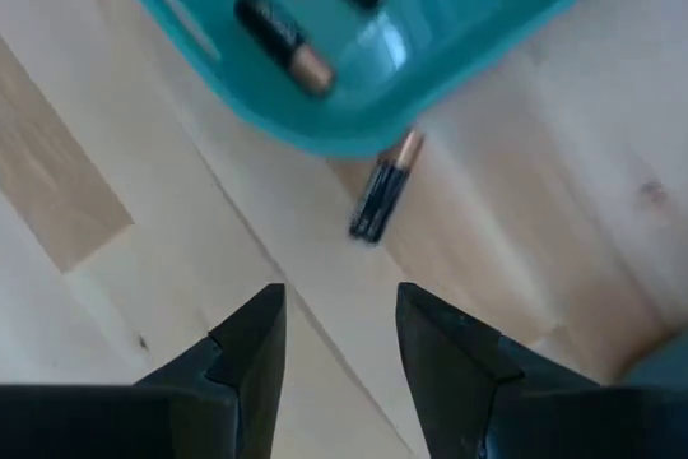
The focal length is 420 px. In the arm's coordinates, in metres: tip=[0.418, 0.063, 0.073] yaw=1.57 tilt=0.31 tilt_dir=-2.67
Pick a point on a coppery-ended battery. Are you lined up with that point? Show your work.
Coppery-ended battery: pixel (273, 27)
Spot straight below the gripper: (350, 263)
Offset right in the image ≈ -0.030 m
Offset up in the image ≈ 0.095 m
Image right, in the arm's axes = (cos(yaw), sin(yaw)) = (cos(1.57), sin(1.57)) = (0.001, 1.000)
Image up, in the arm's axes = (-sin(yaw), cos(yaw)) = (-1.000, 0.001)
Move = offset right * image right + offset up * image up = -0.030 * (0.001, 1.000) + 0.095 * (-1.000, 0.001) = (-0.095, -0.030) m
Goal = tip + move = (0.418, 0.063) + (-0.095, -0.030) = (0.323, 0.033) m
Length of the move = sqrt((-0.095)^2 + (-0.030)^2) = 0.100 m
Lined up (within 0.02 m)? 0.100 >= 0.02, so no
